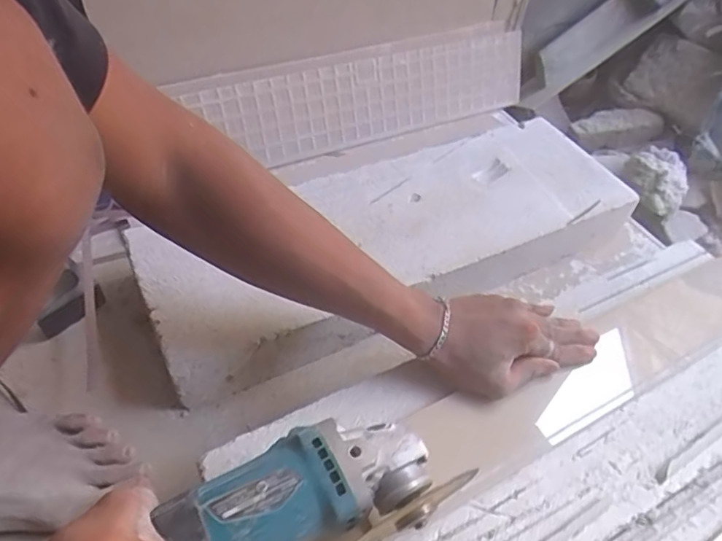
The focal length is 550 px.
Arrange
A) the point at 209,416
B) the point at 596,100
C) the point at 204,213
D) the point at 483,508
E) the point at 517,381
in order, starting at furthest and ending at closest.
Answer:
the point at 596,100 → the point at 209,416 → the point at 517,381 → the point at 483,508 → the point at 204,213

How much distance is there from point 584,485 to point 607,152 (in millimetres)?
659

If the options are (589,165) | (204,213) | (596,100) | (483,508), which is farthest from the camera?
(596,100)

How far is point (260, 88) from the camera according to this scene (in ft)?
2.34

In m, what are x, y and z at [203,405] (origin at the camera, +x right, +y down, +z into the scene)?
(-0.152, 0.130, 0.528)

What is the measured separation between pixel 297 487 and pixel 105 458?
0.23 m

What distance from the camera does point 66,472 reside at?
451 mm

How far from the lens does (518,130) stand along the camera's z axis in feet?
2.44

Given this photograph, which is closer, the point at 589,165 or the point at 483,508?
the point at 483,508

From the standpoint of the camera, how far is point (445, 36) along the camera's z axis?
80.9 cm

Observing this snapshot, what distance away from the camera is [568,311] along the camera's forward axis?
54.5 centimetres

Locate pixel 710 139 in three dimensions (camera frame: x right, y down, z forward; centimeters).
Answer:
(53.6, -20.1, 84.0)

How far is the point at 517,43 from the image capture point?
0.84 meters

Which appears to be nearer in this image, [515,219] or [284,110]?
[515,219]

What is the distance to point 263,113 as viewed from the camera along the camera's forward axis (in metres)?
0.73

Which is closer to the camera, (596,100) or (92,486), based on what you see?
(92,486)

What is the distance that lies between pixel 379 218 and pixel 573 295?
22.3cm

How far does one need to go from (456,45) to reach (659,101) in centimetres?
37.5

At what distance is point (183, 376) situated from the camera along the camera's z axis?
485 mm

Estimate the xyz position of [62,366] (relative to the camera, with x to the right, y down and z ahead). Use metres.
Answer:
(-0.299, 0.096, 0.548)

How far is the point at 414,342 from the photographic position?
0.45m

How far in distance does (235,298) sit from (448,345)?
0.693 ft

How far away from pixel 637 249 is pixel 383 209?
1.160ft
